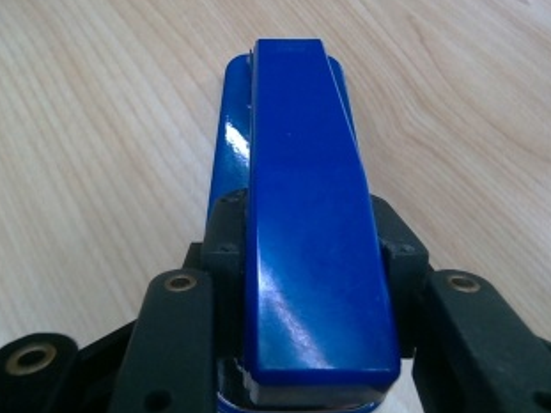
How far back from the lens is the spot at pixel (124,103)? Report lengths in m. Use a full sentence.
The distance from the camera to the spot at pixel (124,103) is 0.158 meters.
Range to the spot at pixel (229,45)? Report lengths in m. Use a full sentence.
The estimated depth of the spot at pixel (229,45) from the camera is 0.174 meters.
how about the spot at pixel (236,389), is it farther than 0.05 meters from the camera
yes
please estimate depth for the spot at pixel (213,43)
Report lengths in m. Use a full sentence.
The distance between the camera and the spot at pixel (213,43) comes out to 0.173 meters.
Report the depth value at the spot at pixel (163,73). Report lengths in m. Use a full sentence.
The distance from the camera to the spot at pixel (163,73) is 0.166 meters.
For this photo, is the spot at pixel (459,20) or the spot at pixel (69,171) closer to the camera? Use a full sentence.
Weighing the spot at pixel (459,20) against the spot at pixel (69,171) for camera distance, the nearer is the spot at pixel (69,171).
